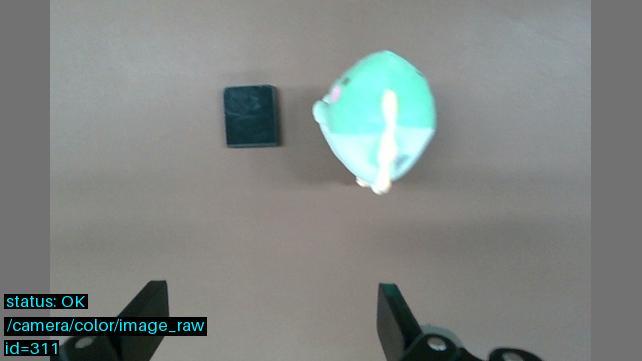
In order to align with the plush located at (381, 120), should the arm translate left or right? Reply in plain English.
To line up with the plush located at (381, 120), the gripper must shift right.
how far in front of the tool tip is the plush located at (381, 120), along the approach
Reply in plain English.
The axial distance from the jaws to the plush located at (381, 120) is 6.6 in.
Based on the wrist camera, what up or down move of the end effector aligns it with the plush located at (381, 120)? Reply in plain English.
The gripper's vertical error to the plush located at (381, 120), expressed in its own frame, is 3.1 in up.
